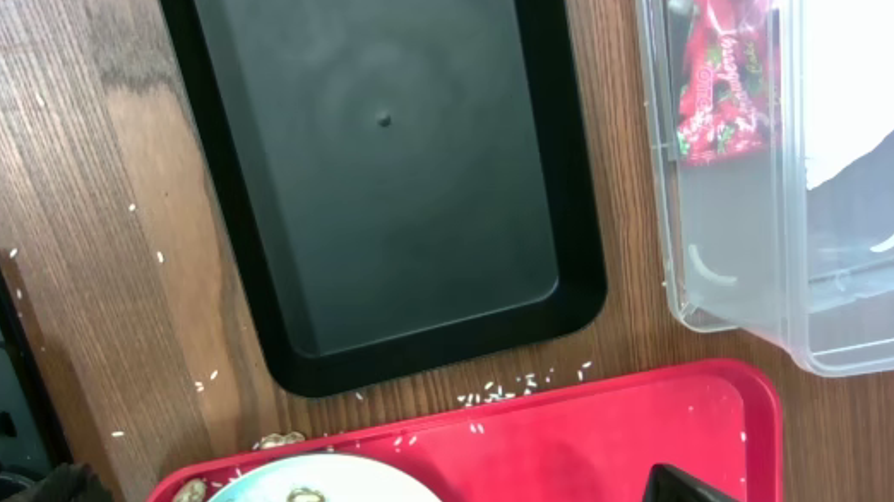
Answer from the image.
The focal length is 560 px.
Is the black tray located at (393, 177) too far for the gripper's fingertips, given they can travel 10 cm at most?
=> Yes
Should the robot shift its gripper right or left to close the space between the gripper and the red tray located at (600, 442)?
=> Right
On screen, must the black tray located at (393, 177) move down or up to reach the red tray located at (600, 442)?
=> Down
